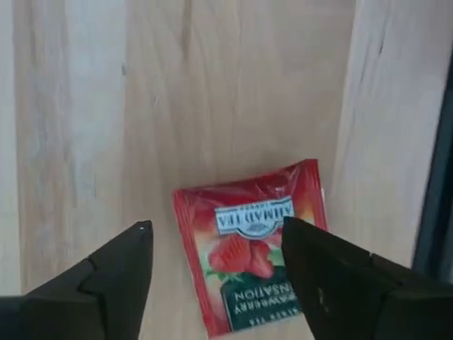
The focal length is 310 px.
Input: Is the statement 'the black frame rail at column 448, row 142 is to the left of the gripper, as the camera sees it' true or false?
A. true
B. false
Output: B
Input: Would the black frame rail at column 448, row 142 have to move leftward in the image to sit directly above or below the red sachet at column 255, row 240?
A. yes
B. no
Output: A
